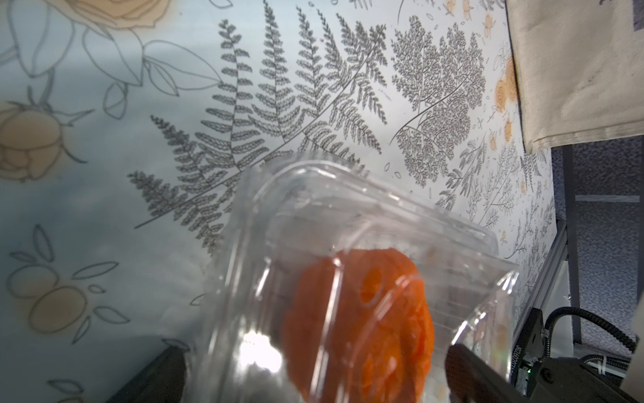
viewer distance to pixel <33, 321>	3 inches.
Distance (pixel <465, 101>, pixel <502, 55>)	4 inches.
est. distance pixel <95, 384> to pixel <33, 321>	1 inch.
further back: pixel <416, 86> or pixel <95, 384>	Pixel <416, 86>.
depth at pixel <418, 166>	8 inches.
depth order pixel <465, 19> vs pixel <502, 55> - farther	Pixel <502, 55>.
